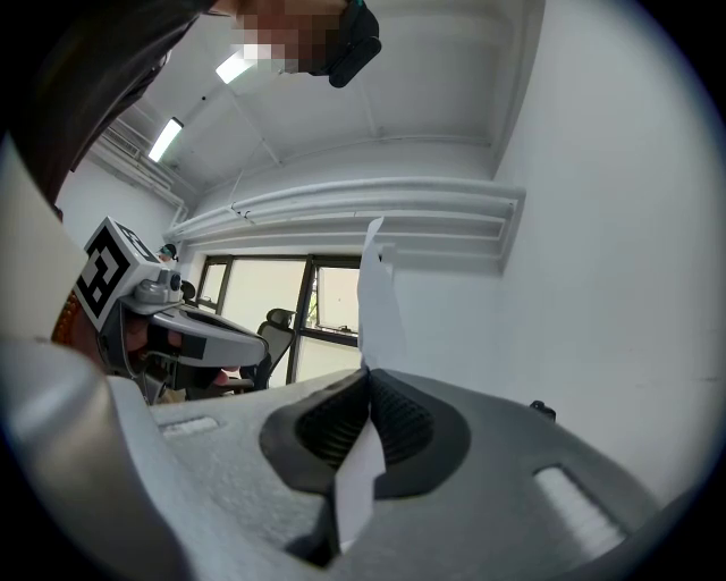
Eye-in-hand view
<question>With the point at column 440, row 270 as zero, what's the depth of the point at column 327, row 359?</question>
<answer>0.42 metres</answer>
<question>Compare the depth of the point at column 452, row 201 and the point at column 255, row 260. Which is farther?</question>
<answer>the point at column 255, row 260</answer>
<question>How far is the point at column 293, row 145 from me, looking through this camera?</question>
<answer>1.80 metres</answer>
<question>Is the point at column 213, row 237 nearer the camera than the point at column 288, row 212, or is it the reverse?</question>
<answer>the point at column 288, row 212</answer>
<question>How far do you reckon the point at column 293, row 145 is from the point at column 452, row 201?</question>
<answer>2.17 metres</answer>
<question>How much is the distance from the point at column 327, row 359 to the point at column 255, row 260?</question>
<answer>1.73 metres</answer>
